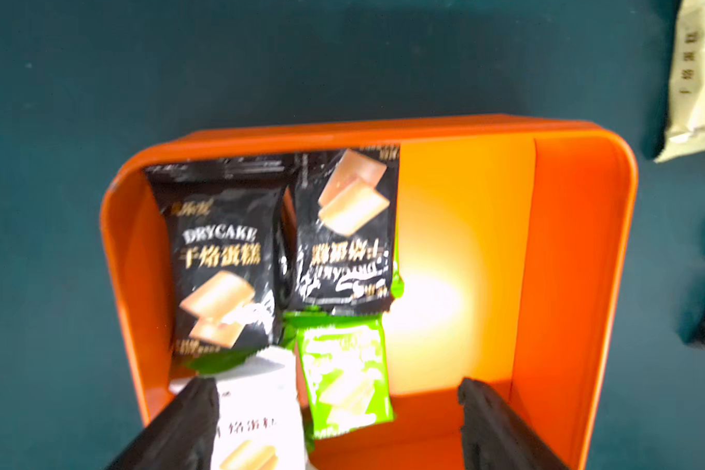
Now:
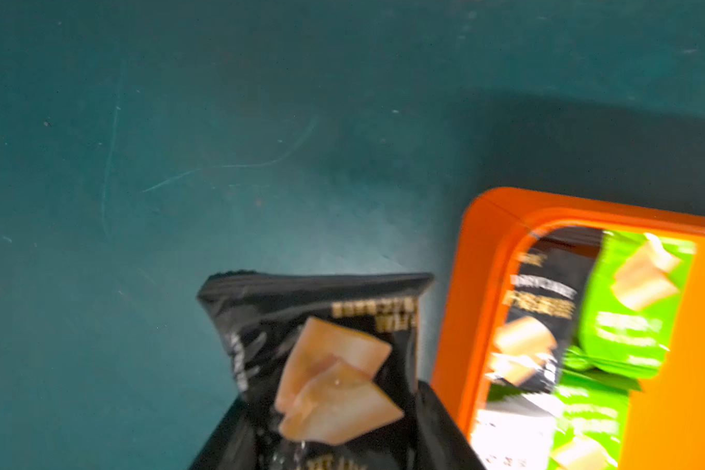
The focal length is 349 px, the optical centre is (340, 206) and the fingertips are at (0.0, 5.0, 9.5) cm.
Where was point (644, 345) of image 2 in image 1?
[368, 269]
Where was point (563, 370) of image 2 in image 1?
[288, 316]
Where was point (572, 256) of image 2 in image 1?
[252, 192]
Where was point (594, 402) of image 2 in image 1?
[347, 334]
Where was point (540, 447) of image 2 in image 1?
[286, 400]
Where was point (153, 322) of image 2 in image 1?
out of view
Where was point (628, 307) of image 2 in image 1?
[340, 233]
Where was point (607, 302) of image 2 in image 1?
[316, 233]
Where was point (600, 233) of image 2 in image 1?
[286, 160]
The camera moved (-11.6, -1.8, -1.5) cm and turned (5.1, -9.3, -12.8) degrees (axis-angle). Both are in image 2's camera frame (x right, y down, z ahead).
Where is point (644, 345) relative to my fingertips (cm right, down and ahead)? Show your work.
Match in image 1: (368, 269)
Lens distortion: small
With the camera's turn undone = (368, 269) rotated by (-5.1, 9.3, 12.8) degrees = (408, 315)
Disparity in x = 408 - 644 = -236 px
Pixels from centre = 408 - 340 = 68 px
Depth = (focal length × move right - pixels from centre × move ahead) / disparity = (349 × (-11.6) - 68 × (-1.5)) / (-236) = (-4048.4 - (-102)) / (-236) = -3946.4 / (-236) = 16.7 cm
Right of the camera ≈ 14.6 cm
Down from the camera ≈ 6.3 cm
From the fingertips = (right, down, depth) - fingertips = (14.6, 6.3, 16.7) - (0.0, 5.0, 9.5) = (14.6, 1.3, 7.2) cm
Would closing now pinch that exact spot? no
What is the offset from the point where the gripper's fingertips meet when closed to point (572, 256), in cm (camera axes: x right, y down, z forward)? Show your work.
Match in image 1: (252, 192)
Lens distortion: small
With the camera's turn undone = (252, 192) rotated by (-5.1, 9.3, 12.8) degrees = (312, 210)
Disparity in x = 312 - 572 = -260 px
Pixels from centre = 312 - 340 = -28 px
Depth = (focal length × move right - pixels from centre × move ahead) / disparity = (349 × (-11.6) - (-28) × (-1.5)) / (-260) = (-4048.4 - 42) / (-260) = -4090.4 / (-260) = 15.7 cm
Right of the camera ≈ 10.5 cm
Down from the camera ≈ 2.1 cm
From the fingertips = (right, down, depth) - fingertips = (10.5, 2.1, 15.7) - (0.0, 5.0, 9.5) = (10.5, -2.9, 6.2) cm
Would closing now pinch that exact spot? no
